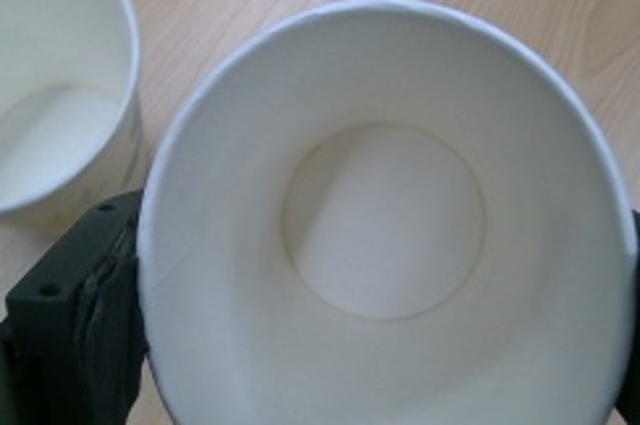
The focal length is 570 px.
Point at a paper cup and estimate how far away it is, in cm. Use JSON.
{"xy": [386, 240], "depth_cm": 13.2}
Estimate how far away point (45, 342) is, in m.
0.068
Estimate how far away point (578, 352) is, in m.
0.085
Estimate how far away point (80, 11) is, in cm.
15.3
